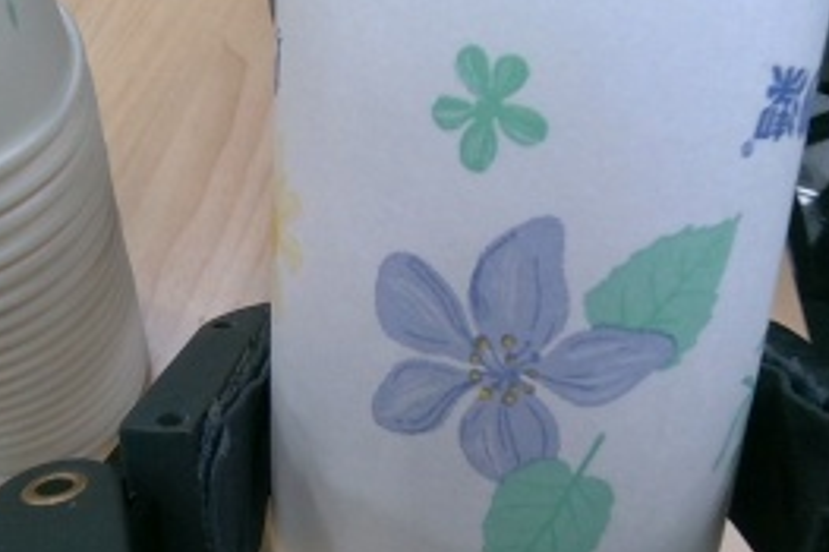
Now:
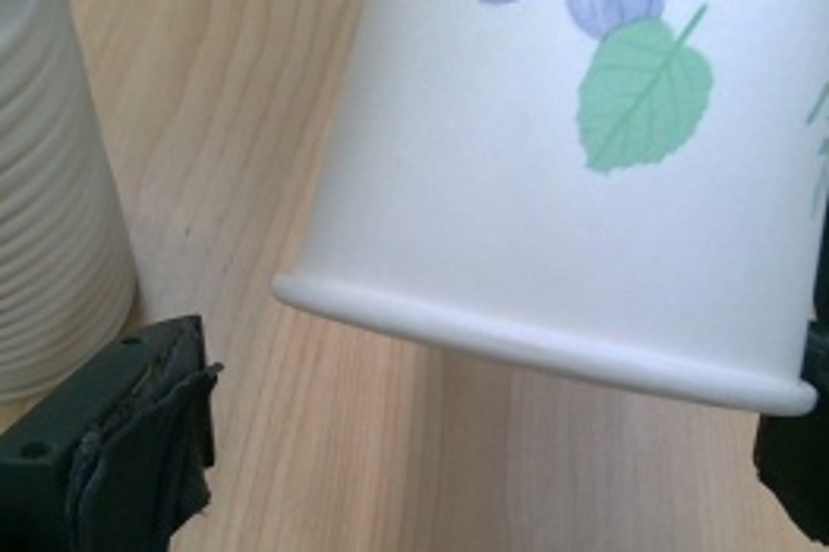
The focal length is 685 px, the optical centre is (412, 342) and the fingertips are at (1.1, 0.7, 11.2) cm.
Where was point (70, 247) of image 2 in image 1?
[85, 331]
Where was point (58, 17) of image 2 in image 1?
[85, 121]
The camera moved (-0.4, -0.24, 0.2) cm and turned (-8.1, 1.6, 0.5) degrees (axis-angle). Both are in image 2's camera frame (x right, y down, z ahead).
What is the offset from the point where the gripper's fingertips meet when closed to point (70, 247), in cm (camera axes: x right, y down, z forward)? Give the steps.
In image 1: (85, 331)
Lens distortion: small
Without the rotation = (85, 331) rotated by (8.1, -1.6, -0.5) degrees = (56, 235)
Parallax in x = 56 - 70 = -14 px
Pixels from centre = 56 - 412 = -356 px
Depth = (focal length * move right - pixels from centre * move ahead) / parallax = (685 * (-0.4) - (-356) * 0.2) / (-14) = (-274 - (-71.2)) / (-14) = -202.8 / (-14) = 14.5 cm
Right of the camera = (x - centre x) * depth / focal length = (70 - 412) * 14.5 / 685 = -7.2 cm
Down from the camera = (y - centre y) * depth / focal length = (247 - 342) * 14.5 / 685 = -2.0 cm
From the fingertips = (right, down, depth) - fingertips = (-7.2, -2.0, 14.5) - (1.1, 0.7, 11.2) = (-8.3, -2.7, 3.3) cm
Is that point where the fingertips would close? no
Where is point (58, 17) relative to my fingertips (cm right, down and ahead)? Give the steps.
In image 1: (85, 121)
Lens distortion: small, but the parallax is too slight for a reliable depth
Depth ≈ 11.5 cm
Right of the camera = (x - centre x) * depth / focal length = (58 - 412) * 11.5 / 685 = -5.9 cm
Down from the camera = (y - centre y) * depth / focal length = (17 - 342) * 11.5 / 685 = -5.5 cm
From the fingertips = (right, down, depth) - fingertips = (-5.9, -5.5, 11.5) - (1.1, 0.7, 11.2) = (-7.0, -6.2, 0.3) cm
Is that point where the fingertips would close? no
